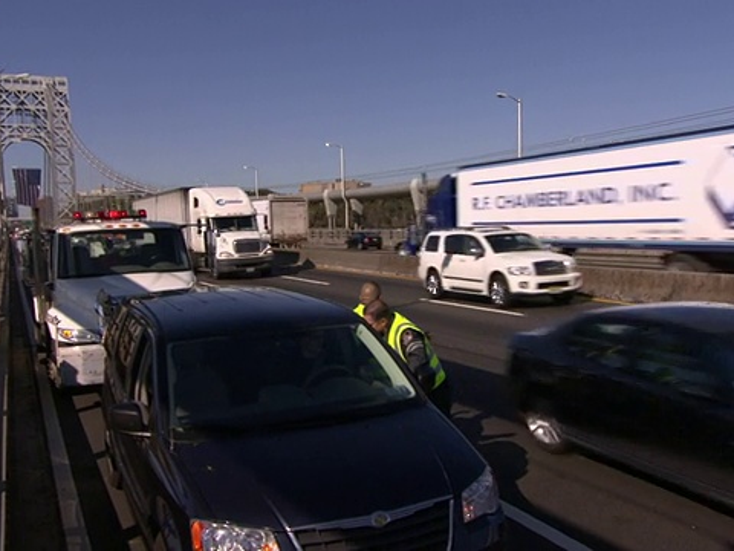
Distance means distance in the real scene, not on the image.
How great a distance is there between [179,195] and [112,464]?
29.3 metres

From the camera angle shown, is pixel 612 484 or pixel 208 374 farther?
pixel 612 484

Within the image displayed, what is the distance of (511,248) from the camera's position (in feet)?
58.1

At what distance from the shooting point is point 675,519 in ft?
16.1

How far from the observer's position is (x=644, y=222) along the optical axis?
1989cm

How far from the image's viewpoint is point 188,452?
11.8 ft

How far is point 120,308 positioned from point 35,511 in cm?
161

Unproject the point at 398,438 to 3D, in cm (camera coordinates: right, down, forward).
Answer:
(15, 79, 368)

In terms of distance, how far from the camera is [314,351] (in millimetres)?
4363

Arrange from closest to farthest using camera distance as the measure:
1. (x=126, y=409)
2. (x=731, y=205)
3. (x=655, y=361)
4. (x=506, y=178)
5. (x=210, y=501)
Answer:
(x=210, y=501) < (x=126, y=409) < (x=655, y=361) < (x=731, y=205) < (x=506, y=178)

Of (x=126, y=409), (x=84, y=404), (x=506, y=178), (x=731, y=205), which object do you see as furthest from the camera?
(x=506, y=178)

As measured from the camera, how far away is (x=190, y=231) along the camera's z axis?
33.5 meters

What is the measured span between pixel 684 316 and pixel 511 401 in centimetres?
219

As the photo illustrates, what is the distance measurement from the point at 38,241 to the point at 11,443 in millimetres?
5165

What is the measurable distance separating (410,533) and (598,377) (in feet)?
10.2

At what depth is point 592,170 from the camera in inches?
840

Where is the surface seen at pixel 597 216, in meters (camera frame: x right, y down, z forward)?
(6.47, -1.65, 21.39)

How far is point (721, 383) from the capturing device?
486 centimetres

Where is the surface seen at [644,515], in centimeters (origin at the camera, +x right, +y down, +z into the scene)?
(182, 157, 499)

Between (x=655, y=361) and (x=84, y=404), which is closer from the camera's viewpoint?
(x=655, y=361)

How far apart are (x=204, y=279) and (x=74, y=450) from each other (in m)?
23.3

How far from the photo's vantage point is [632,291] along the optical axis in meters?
17.6
